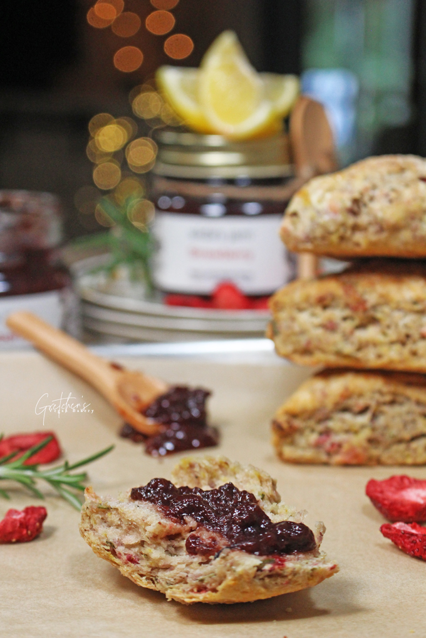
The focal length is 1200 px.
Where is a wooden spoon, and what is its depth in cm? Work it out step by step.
Position in the image: (94, 370)
Edges: (12, 314), (158, 425)
Span in pixels = √((158 - 12)² + (425 - 314)²) = 183 px
True span ≈ 8.0 cm
Distance = focal length · true span / span in pixels = 1200 · 8.0 / 183 = 52.5 cm
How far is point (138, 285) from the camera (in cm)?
66.8
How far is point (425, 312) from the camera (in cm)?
45.6
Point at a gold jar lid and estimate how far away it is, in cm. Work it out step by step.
Position in the image: (221, 156)
Edges: (157, 155), (289, 159)
Span in pixels = √((289 - 157)² + (159 - 155)²) = 132 px
True span ≈ 6.6 cm
Distance = focal length · true span / span in pixels = 1200 · 6.6 / 132 = 60.0 cm
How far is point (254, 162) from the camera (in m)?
0.601
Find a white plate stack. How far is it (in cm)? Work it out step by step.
Position in the image: (153, 314)
Edges: (80, 299), (262, 336)
Span in pixels = √((262 - 80)² + (336 - 299)²) = 186 px
True span ≈ 9.3 cm
Distance = focal length · true span / span in pixels = 1200 · 9.3 / 186 = 60.0 cm
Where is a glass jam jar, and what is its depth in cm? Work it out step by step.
Position in the image: (220, 214)
Edges: (214, 289), (219, 136)
Span in pixels = √((219 - 214)² + (289 - 136)²) = 153 px
True span ≈ 7.7 cm
Distance = focal length · true span / span in pixels = 1200 · 7.7 / 153 = 60.4 cm
